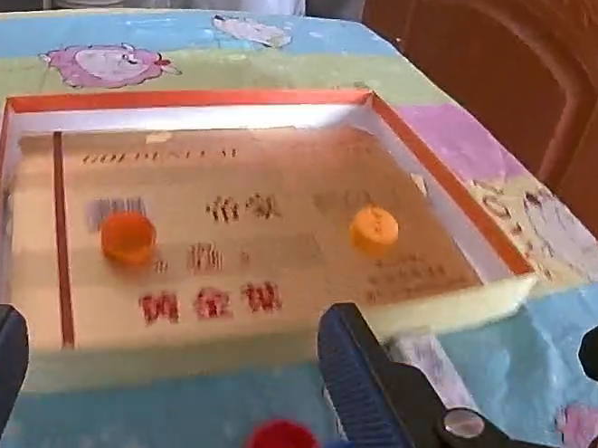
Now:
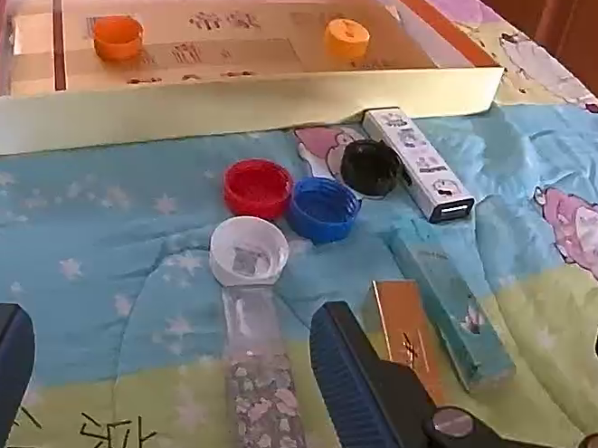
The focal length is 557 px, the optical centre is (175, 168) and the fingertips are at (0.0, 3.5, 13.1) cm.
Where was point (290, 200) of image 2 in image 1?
out of view
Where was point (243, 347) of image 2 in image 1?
out of view
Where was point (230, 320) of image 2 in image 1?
out of view
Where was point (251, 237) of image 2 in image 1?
out of view
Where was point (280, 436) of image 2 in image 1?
out of view
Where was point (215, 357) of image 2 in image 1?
out of view
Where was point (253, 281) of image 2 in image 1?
out of view
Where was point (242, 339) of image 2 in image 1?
out of view
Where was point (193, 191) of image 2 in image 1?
[213, 447]
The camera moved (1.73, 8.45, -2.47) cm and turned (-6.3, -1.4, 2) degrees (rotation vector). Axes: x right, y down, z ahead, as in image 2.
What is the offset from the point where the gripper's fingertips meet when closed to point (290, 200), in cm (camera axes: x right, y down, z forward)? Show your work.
Same point in image 1: out of view, so can't triangulate
Depth by eye ≈ 23.0 cm
Right of the camera = (x - centre x) · depth / focal length = (290 - 175) · 23.0 / 557 = 4.7 cm
Down from the camera = (y - centre y) · depth / focal length = (200 - 168) · 23.0 / 557 = 1.3 cm
Offset = (right, down, depth) - fingertips = (4.7, 1.3, 23.0) - (0.0, 3.5, 13.1) = (4.7, -2.2, 9.9) cm
Is that point where the fingertips would close? no
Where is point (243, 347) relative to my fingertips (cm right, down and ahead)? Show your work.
Same point in image 1: out of view, so can't triangulate
Depth by eye ≈ 17.0 cm
Right of the camera ≈ 2.2 cm
Down from the camera ≈ 5.7 cm
Offset = (right, down, depth) - fingertips = (2.2, 5.7, 17.0) - (0.0, 3.5, 13.1) = (2.2, 2.2, 3.9) cm
Is that point where the fingertips would close? no
